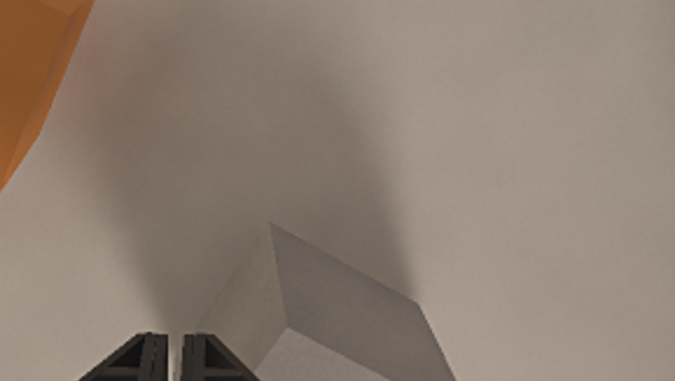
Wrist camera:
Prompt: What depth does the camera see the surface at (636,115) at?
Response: 16.9 centimetres

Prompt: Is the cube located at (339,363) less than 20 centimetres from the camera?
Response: yes

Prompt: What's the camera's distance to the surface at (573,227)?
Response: 17.8 centimetres

